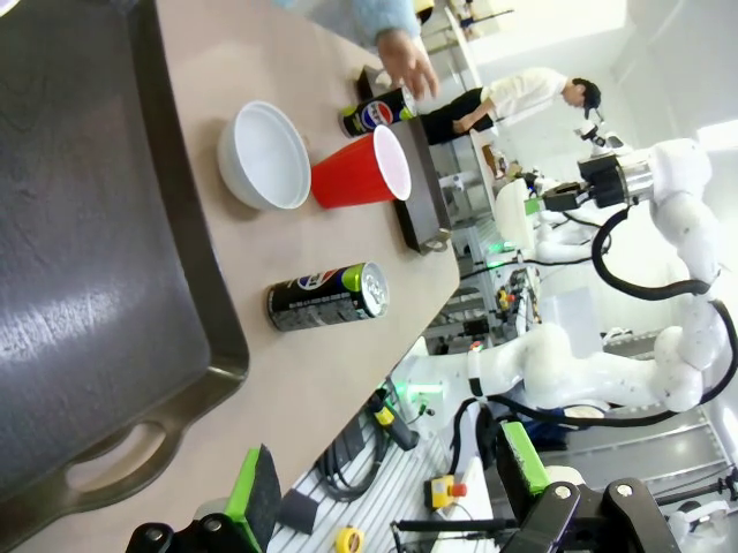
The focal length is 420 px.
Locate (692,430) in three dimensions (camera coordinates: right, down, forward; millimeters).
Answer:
(3731, 1625, 3424)

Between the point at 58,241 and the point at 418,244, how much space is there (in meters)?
0.701

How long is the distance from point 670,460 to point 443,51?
4.772 m

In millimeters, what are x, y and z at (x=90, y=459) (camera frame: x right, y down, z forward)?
(-186, 120, 229)

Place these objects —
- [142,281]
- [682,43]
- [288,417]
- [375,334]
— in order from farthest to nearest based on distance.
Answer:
[682,43]
[375,334]
[288,417]
[142,281]

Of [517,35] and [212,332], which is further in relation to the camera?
[517,35]

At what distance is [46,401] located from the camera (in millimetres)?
210

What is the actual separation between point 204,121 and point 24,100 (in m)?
0.210

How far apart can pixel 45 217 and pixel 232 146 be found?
181mm

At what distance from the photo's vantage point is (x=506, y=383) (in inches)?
38.56

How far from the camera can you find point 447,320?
12.050 feet

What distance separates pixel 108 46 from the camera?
28.2cm

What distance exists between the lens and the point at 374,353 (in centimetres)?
64.7

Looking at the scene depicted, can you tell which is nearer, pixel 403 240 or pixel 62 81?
pixel 62 81

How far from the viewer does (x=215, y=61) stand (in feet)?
1.392

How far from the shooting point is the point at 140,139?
31.4 cm

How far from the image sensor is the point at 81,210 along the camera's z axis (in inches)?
10.14

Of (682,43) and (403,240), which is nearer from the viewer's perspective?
(403,240)

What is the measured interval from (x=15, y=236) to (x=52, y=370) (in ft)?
0.300

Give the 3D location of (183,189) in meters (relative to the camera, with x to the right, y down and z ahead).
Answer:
(-0.149, -0.081, 0.326)

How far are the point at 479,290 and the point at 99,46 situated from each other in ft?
11.026

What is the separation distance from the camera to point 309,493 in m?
0.709

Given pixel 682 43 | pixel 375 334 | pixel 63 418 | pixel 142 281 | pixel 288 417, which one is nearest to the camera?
pixel 63 418
